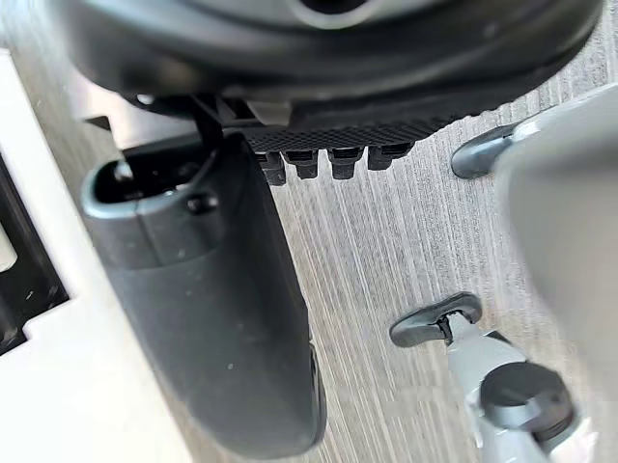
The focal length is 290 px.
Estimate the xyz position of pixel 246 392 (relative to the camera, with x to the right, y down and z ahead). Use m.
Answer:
(-0.016, 0.036, 0.068)

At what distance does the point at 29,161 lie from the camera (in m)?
0.794

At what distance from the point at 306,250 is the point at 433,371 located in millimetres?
417

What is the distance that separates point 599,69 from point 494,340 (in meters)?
0.458

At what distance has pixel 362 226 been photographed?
64.3cm

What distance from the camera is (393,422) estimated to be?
78.0 cm

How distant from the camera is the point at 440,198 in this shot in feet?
1.904

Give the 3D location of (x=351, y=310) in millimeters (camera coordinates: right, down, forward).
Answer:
(89, 180, 714)

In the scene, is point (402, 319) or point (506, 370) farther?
point (402, 319)

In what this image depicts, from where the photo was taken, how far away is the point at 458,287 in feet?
2.038

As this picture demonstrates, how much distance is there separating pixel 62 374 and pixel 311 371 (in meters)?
1.007

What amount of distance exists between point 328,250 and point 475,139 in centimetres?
36.6

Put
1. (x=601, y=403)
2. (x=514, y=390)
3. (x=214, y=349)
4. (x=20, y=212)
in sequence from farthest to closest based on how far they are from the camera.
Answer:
(x=20, y=212)
(x=601, y=403)
(x=514, y=390)
(x=214, y=349)

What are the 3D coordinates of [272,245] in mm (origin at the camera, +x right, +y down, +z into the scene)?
(-10, 2, 66)

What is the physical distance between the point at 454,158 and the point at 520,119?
0.119 m

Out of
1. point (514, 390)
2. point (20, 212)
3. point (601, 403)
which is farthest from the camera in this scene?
point (20, 212)

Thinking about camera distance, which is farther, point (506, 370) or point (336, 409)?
point (336, 409)

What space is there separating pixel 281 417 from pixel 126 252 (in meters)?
0.055

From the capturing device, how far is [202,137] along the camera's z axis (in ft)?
0.179

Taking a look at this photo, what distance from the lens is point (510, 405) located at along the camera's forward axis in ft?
0.954

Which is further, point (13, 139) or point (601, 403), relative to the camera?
point (13, 139)

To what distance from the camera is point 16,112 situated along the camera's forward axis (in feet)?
2.561

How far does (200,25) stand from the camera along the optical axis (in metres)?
0.042
